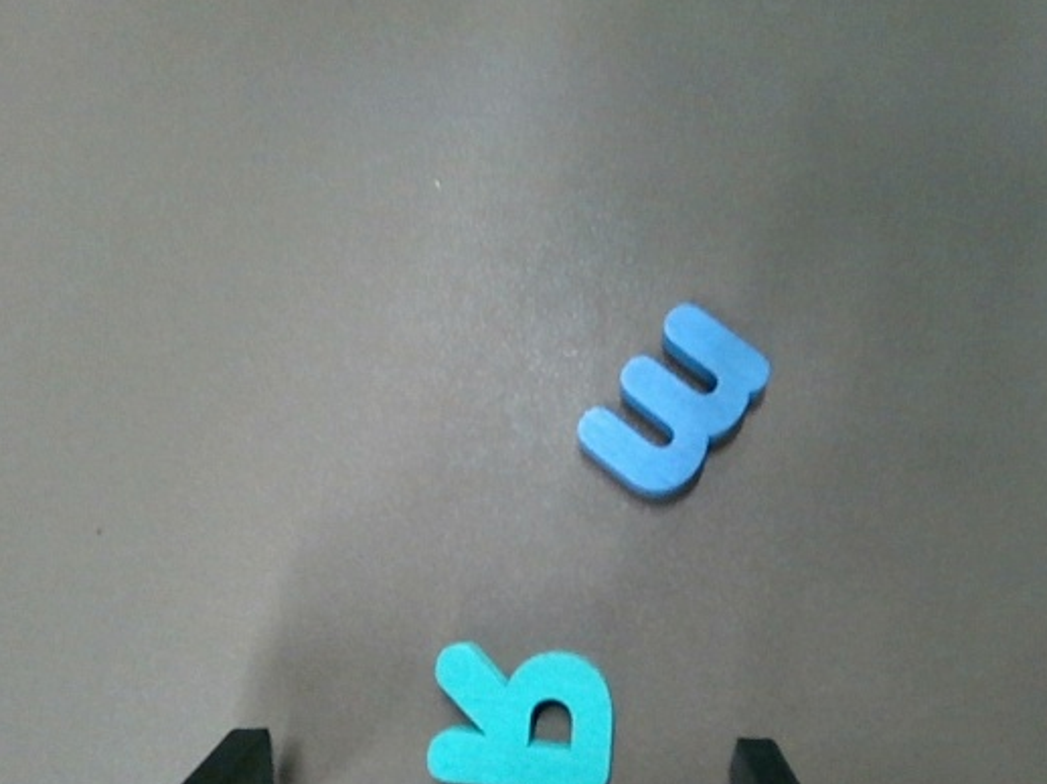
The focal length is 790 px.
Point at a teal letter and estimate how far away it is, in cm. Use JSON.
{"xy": [495, 752], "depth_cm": 14.5}
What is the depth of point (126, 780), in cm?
15.5
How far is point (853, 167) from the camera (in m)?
0.167
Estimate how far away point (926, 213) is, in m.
0.164
